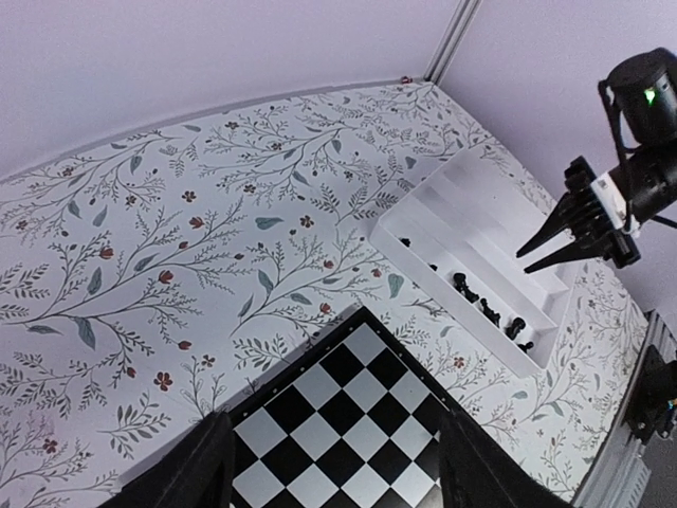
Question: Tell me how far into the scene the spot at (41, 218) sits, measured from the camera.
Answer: approximately 13 inches

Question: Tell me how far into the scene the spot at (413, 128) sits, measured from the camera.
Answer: approximately 24 inches

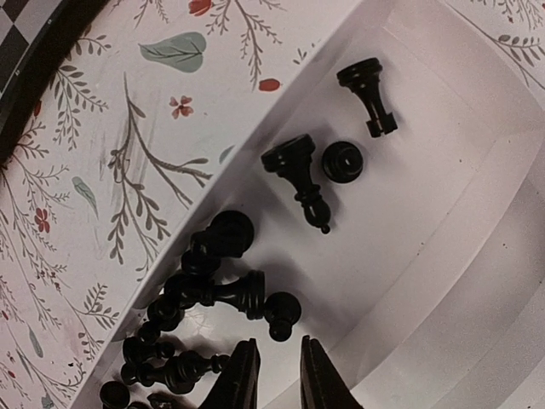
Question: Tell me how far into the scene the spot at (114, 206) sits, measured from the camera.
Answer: approximately 5 inches

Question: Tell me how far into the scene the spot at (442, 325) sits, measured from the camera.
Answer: approximately 4 inches

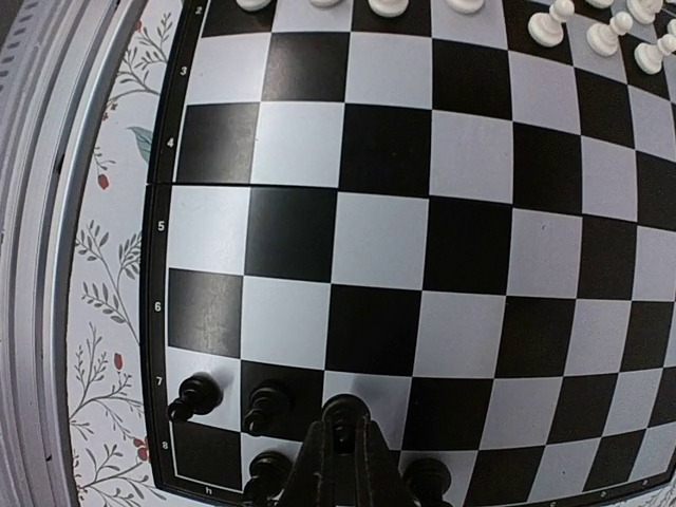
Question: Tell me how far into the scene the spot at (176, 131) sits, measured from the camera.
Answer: approximately 5 inches

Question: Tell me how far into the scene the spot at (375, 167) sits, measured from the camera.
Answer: approximately 5 inches

